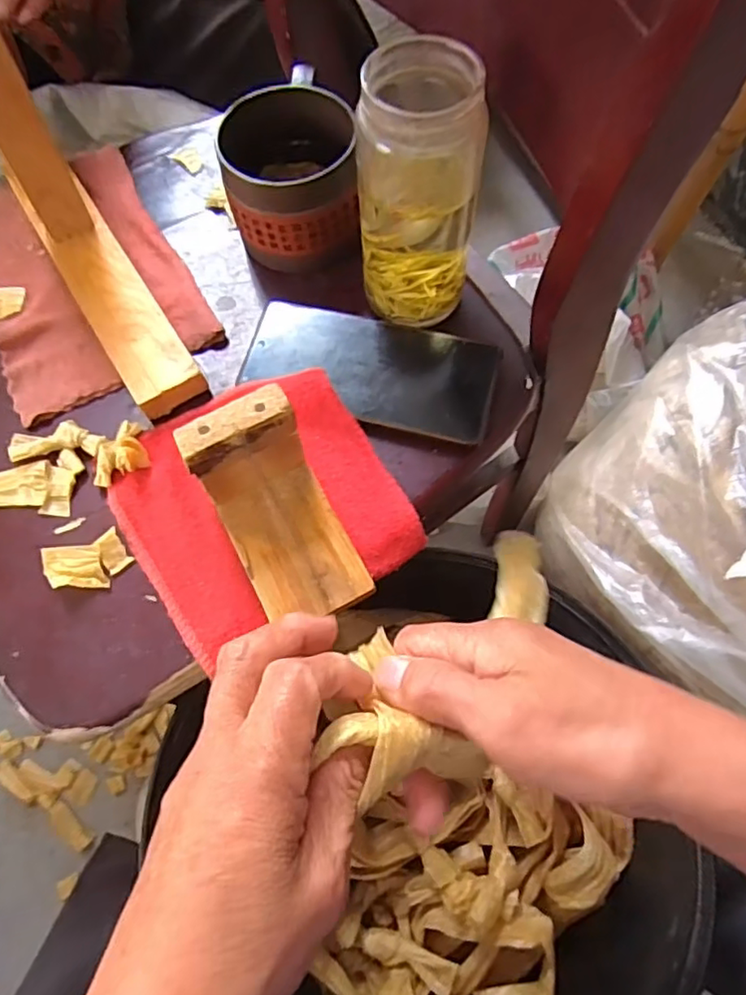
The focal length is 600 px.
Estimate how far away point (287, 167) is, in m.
0.387
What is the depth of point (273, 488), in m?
0.289
